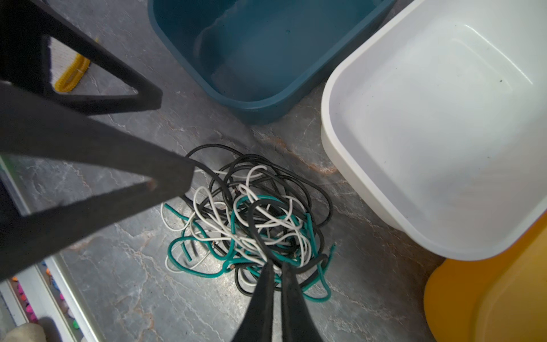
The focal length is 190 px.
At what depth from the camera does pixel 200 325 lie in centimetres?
18.3

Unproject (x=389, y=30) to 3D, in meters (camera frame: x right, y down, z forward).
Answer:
(0.091, -0.101, 0.154)

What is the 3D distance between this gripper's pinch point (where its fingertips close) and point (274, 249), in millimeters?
67

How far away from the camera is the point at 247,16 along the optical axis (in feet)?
0.771

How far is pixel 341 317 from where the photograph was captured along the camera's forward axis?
17.9cm

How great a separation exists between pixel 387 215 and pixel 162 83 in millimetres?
269

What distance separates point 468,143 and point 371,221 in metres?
0.127

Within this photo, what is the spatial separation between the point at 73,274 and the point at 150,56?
0.239m

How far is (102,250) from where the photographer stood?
7.80 inches

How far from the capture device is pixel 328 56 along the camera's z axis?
0.496ft

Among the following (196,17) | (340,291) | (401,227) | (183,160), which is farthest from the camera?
(196,17)

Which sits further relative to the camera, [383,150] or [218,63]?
[218,63]

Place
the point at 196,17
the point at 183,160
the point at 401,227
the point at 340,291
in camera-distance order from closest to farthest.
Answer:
the point at 183,160 → the point at 401,227 → the point at 340,291 → the point at 196,17

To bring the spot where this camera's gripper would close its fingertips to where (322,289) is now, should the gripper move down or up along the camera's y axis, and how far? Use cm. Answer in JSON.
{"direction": "down", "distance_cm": 6.2}

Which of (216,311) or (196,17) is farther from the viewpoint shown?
(196,17)

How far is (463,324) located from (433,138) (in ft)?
0.497

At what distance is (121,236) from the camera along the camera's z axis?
0.200 metres

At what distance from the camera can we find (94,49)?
0.386ft

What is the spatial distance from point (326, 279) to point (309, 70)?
0.178m

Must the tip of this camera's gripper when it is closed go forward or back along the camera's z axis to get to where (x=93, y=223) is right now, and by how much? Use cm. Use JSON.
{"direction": "back", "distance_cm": 2.5}

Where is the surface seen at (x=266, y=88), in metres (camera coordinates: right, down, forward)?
(-0.011, -0.081, 0.218)

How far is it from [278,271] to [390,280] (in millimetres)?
113

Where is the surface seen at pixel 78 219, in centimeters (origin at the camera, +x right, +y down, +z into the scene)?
(-6.8, 1.8, 6.6)

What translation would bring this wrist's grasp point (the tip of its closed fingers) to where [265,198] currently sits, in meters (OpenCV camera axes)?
(-0.008, -0.023, 0.069)

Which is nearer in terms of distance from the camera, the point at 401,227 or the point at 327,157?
the point at 401,227

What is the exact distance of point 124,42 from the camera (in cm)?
24.1

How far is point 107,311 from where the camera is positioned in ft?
0.617
